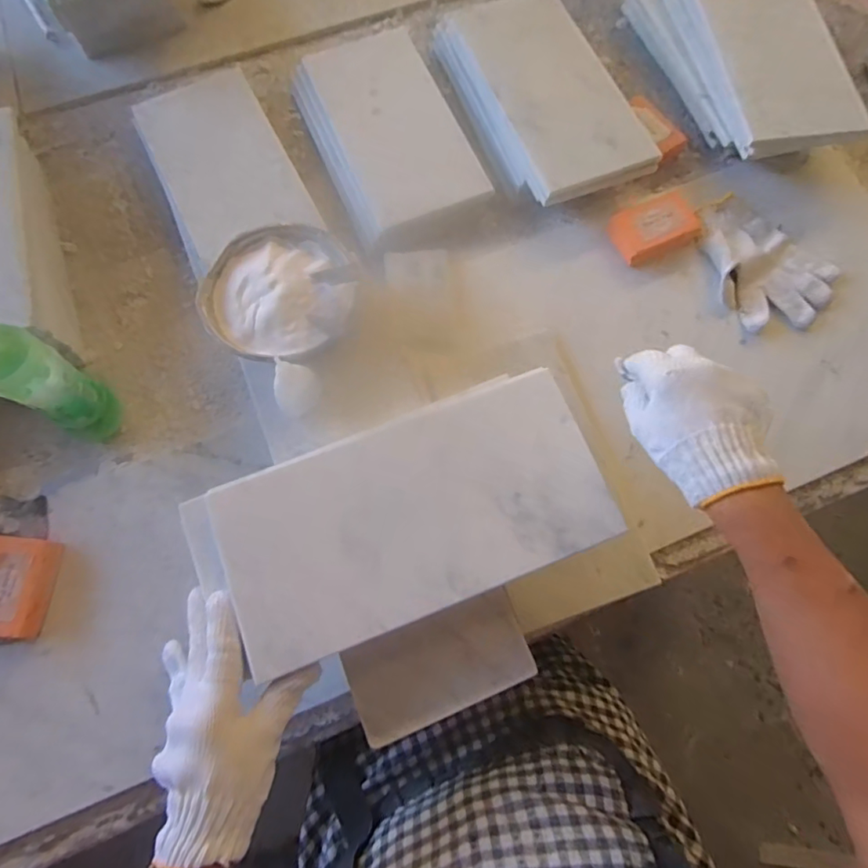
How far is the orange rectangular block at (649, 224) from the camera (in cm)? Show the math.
Edge pixels: (614, 248), (693, 208)
Actual size ≈ 10.9 cm
Size in pixels = sqrt((693 - 614)^2 + (248 - 208)^2) = 89 px
Focal length ≈ 530 px
Distance from the camera = focal length * actual size / size in pixels = 530 * 10.9 / 89 = 64.9 cm
